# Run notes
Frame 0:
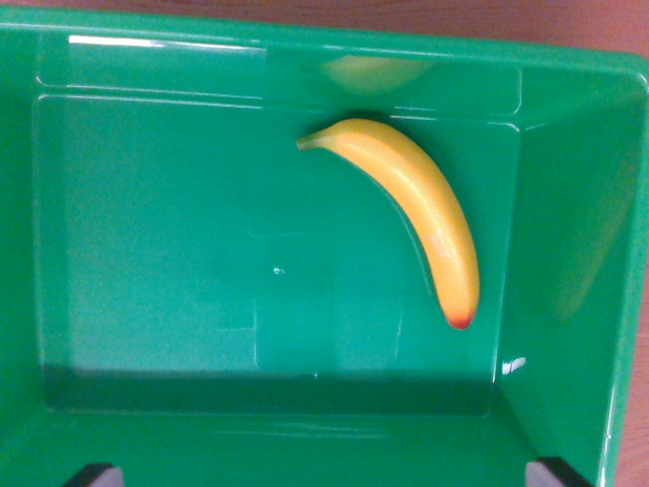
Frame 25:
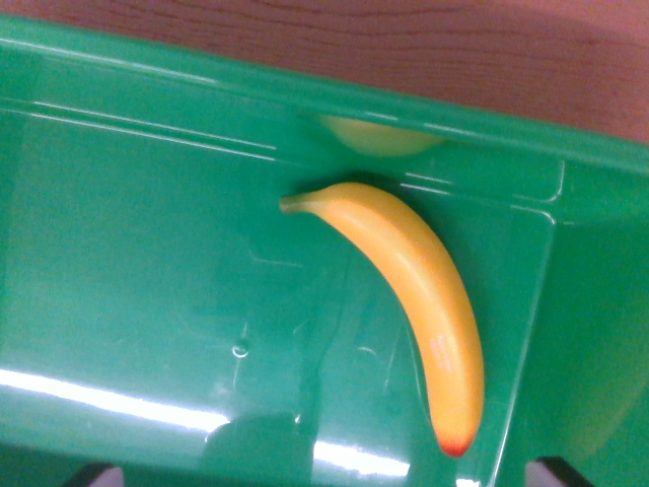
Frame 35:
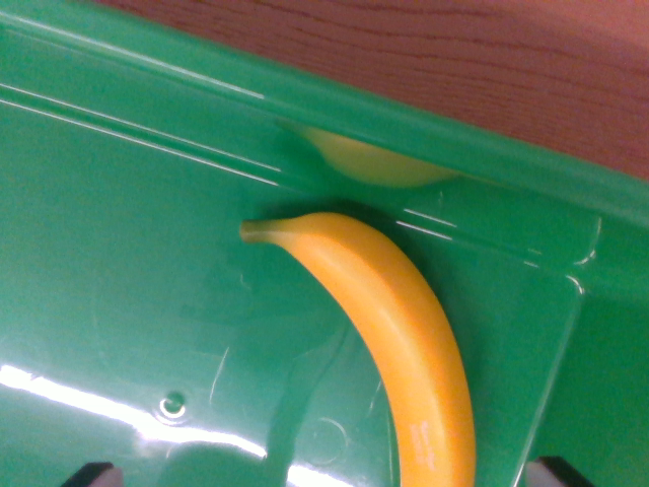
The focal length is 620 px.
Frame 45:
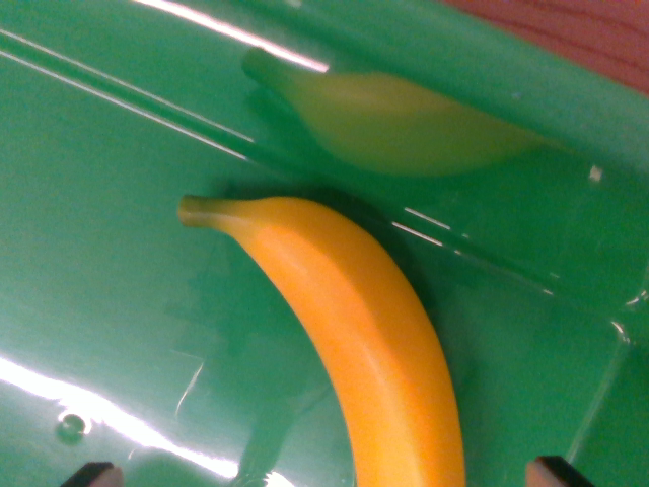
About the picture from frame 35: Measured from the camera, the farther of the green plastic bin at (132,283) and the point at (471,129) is the green plastic bin at (132,283).
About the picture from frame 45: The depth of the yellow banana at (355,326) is 18 cm.
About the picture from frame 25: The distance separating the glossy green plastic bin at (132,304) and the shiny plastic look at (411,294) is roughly 16 cm.
